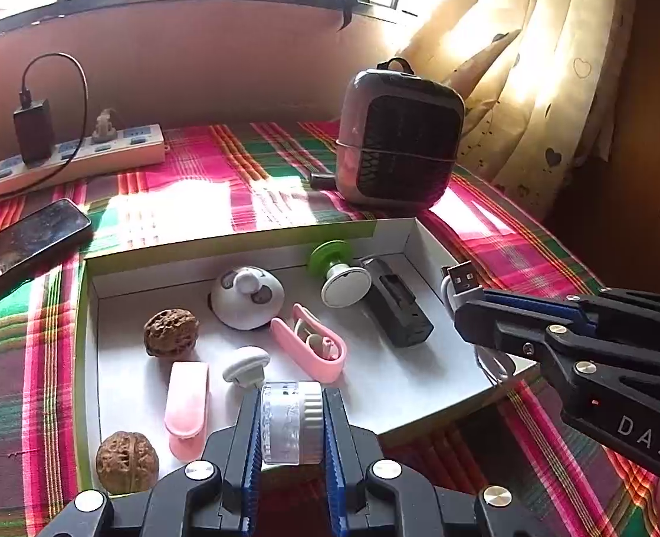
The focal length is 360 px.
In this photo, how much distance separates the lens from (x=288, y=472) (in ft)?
0.422

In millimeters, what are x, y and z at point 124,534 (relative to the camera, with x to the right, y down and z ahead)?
(-41, 54, 51)

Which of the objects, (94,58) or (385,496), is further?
(94,58)

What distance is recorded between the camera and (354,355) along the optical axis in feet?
0.692

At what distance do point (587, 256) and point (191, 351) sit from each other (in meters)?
1.090

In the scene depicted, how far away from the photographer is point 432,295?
26.6 cm

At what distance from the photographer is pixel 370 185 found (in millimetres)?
327

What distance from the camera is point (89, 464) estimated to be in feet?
0.353

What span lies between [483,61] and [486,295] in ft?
1.780

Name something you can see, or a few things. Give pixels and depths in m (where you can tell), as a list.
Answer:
- white tray [408,379]: 0.204 m
- small clear-and-white jar [290,426]

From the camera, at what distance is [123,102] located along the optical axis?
0.428m

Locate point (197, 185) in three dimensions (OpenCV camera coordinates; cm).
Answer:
(-12.8, -8.4, 33.4)

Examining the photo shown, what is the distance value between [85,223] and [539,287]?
41.2 cm

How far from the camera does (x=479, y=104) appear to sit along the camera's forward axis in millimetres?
610

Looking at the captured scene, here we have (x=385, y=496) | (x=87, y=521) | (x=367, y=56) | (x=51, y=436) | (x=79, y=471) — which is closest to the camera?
(x=87, y=521)

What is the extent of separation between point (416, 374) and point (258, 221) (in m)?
0.179

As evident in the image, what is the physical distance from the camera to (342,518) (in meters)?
0.063

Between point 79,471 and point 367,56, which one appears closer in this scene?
point 79,471
